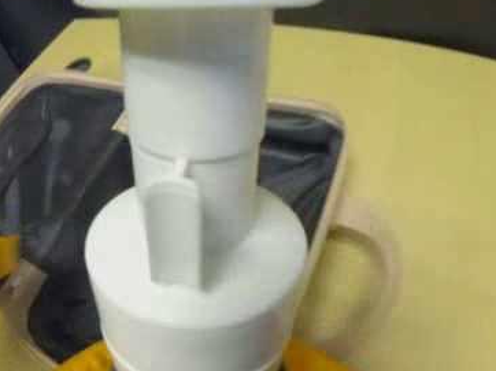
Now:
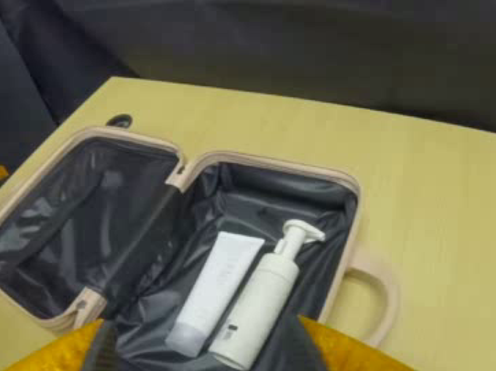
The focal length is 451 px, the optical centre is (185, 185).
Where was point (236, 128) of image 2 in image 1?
hidden
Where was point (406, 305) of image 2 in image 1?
[406, 271]
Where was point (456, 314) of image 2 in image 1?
[464, 276]
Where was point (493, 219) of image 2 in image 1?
out of view
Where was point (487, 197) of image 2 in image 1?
out of view
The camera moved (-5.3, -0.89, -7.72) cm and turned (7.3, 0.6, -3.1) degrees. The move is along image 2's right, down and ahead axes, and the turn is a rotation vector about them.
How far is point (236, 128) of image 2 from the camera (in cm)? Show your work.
Same point in image 1: hidden, so can't triangulate
Depth by eye ≈ 73.2 cm
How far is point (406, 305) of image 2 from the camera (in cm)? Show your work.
Same point in image 1: (406, 271)
Lens distortion: too large to triangulate
Depth by eye ≈ 44.2 cm
